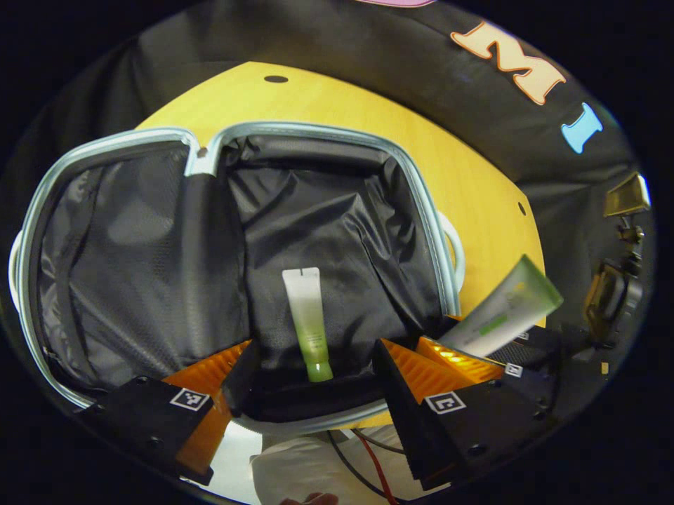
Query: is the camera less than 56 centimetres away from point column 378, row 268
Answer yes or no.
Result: yes
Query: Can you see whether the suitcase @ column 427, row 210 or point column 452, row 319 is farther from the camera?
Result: suitcase @ column 427, row 210
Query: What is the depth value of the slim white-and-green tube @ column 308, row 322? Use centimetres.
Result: 19.2
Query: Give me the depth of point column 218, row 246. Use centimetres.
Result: 15.2
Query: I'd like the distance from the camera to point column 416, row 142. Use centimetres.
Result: 41.1
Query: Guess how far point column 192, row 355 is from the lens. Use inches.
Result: 4.2
